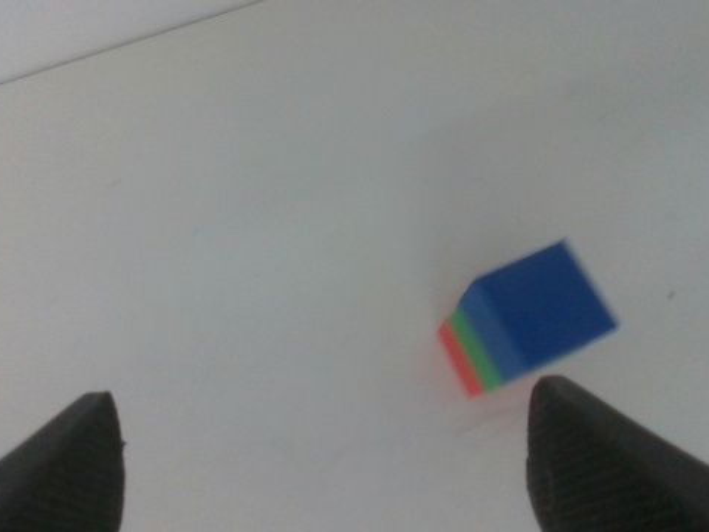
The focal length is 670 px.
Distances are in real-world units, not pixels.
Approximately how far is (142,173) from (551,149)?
0.315 metres

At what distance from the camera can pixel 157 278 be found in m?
0.488

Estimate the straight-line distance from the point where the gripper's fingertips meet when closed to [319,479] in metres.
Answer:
0.341

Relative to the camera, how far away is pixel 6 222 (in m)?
0.504

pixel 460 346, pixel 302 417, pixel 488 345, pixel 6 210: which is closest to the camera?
pixel 488 345

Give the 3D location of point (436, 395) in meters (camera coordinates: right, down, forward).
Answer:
(0.055, 0.088, 0.457)

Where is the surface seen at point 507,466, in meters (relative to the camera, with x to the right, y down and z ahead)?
(0.099, 0.130, 0.442)

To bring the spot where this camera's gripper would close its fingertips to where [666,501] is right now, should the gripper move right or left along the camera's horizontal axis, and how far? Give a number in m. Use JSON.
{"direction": "right", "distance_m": 0.039}

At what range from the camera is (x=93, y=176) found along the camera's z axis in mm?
516

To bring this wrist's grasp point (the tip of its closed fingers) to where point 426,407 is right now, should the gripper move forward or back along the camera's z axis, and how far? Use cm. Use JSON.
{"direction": "forward", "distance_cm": 33.6}

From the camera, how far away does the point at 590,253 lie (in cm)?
48.9

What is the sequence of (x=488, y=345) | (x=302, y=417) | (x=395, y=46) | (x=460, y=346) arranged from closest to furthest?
(x=488, y=345) < (x=460, y=346) < (x=302, y=417) < (x=395, y=46)

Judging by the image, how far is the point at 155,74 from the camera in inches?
21.41

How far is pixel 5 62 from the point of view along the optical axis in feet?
1.655

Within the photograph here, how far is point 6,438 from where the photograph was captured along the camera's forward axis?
0.452 meters

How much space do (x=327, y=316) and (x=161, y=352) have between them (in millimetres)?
121

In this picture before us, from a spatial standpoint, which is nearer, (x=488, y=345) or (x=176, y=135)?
(x=488, y=345)

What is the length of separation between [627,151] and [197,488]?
393 millimetres

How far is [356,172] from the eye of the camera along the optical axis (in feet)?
1.683

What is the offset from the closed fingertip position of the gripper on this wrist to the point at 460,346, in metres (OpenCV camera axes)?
(0.069, 0.022, 0.307)

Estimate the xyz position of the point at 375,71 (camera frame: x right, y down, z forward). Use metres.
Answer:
(0.017, -0.156, 0.541)

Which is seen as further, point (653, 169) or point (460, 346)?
point (653, 169)

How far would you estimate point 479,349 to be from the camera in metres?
0.386

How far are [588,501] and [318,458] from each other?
0.363 m

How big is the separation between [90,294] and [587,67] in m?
0.419

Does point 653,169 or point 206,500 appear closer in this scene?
point 206,500

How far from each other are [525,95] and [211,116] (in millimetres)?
247
